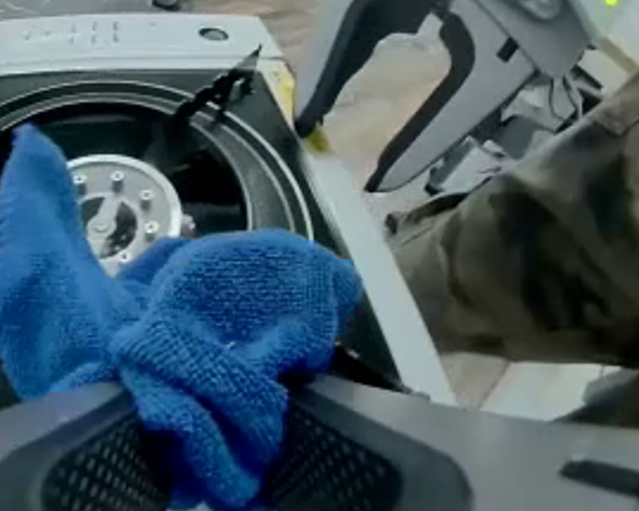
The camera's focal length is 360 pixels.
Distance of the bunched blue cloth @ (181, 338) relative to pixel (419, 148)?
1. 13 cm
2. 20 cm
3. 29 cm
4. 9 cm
1

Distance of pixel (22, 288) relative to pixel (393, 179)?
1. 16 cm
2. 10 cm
1

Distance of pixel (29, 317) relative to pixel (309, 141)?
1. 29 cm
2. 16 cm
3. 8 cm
2

